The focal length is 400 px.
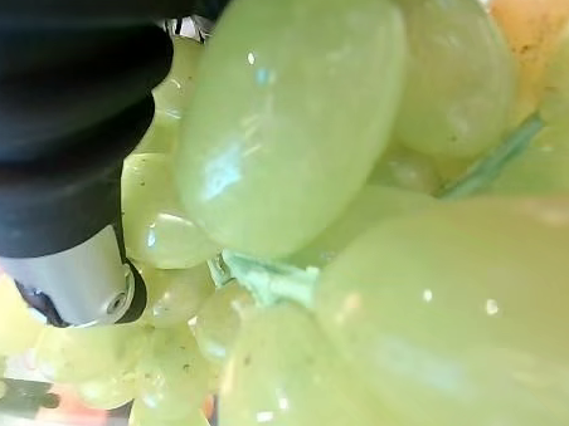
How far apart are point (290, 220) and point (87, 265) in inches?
1.60

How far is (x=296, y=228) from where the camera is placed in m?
0.069

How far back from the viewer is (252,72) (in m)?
0.062

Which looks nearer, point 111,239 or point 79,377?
point 111,239

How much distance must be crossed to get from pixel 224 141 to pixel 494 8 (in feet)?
0.214

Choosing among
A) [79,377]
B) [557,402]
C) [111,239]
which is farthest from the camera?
[79,377]

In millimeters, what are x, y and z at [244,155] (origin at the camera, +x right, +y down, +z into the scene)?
(-6, -9, 64)

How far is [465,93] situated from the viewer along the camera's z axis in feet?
0.230

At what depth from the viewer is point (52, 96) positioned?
4.7 cm

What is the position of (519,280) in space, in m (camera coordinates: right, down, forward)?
(0.034, 0.010, 0.059)

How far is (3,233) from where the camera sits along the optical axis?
0.208 ft

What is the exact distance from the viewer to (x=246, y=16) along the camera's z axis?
0.204 ft

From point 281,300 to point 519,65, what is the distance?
0.065 meters

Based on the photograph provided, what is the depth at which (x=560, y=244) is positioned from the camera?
0.199ft

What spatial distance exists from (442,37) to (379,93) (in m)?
0.017

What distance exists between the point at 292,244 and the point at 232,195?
1.5 cm

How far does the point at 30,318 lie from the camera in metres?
0.104

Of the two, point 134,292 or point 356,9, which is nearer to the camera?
point 356,9

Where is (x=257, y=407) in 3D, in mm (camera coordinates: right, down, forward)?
(-5, 35, 69)

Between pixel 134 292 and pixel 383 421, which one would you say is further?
pixel 134 292

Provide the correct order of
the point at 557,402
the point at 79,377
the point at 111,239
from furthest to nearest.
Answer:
1. the point at 79,377
2. the point at 111,239
3. the point at 557,402

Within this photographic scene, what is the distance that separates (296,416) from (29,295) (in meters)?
0.057

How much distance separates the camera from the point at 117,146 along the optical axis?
63 millimetres
